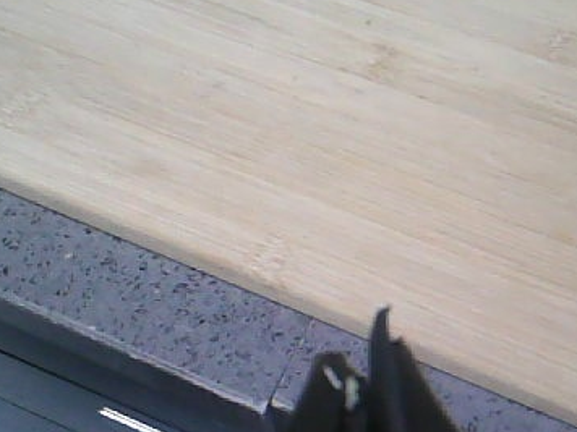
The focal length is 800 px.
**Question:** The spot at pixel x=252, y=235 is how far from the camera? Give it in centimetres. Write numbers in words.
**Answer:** thirty-two centimetres

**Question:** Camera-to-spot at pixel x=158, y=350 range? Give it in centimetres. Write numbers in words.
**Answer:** thirty-two centimetres

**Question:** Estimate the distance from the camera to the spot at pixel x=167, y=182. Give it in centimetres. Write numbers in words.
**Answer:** thirty-four centimetres

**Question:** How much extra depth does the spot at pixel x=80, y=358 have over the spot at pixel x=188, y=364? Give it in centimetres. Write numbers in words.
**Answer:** seven centimetres

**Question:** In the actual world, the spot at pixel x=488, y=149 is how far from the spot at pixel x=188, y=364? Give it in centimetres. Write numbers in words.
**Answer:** fifteen centimetres

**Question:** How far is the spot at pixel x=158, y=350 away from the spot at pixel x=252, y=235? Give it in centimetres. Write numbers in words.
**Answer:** six centimetres

